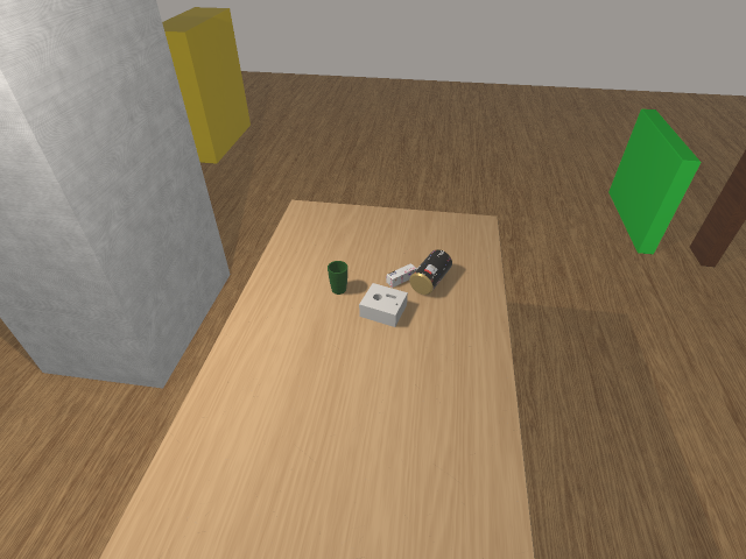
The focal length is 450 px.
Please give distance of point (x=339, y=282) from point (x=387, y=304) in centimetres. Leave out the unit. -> 13.8
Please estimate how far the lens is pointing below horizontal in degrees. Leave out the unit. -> 41
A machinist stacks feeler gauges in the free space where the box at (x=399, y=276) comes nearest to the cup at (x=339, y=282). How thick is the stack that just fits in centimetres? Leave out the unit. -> 10.3
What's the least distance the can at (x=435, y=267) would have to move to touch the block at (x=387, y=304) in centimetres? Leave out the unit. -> 4.9
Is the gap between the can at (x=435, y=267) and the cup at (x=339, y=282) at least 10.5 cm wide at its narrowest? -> Yes.
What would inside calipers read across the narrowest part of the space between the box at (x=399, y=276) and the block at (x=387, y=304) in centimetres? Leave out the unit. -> 4.4
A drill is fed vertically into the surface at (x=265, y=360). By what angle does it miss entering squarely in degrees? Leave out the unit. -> 0
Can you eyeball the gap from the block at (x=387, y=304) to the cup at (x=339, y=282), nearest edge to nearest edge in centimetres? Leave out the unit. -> 6.4
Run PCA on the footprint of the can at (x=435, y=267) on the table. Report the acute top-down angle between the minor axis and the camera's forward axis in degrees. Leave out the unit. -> 58
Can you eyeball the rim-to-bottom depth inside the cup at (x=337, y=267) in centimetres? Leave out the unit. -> 7.3
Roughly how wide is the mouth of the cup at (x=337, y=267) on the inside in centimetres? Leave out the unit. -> 4.3
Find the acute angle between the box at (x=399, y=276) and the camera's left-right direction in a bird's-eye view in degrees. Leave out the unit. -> 35
